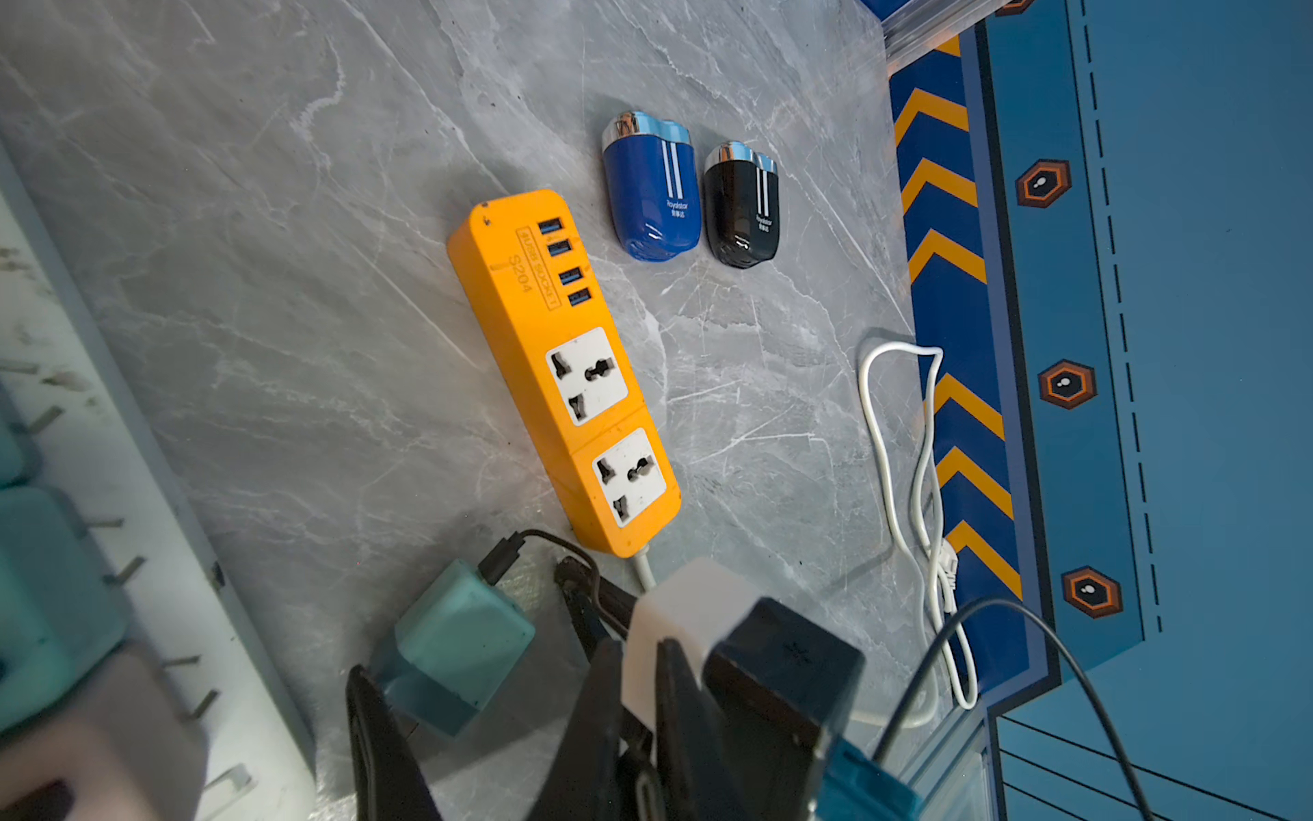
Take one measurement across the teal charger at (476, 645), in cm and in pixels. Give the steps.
Physical size ≈ 4.5 cm
Edge pixels: (418, 599), (510, 672)
Apparent size = √((510 − 418)² + (672 − 599)²) = 117 px
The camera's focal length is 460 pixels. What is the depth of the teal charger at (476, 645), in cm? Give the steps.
Depth = focal length × physical size / apparent size = 460 × 4.5 / 117 = 17.7 cm
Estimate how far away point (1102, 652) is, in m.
0.462
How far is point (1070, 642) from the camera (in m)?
0.480
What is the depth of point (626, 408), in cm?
22.2
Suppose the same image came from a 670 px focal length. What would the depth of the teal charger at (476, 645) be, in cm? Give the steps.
Depth = focal length × physical size / apparent size = 670 × 4.5 / 117 = 25.8 cm
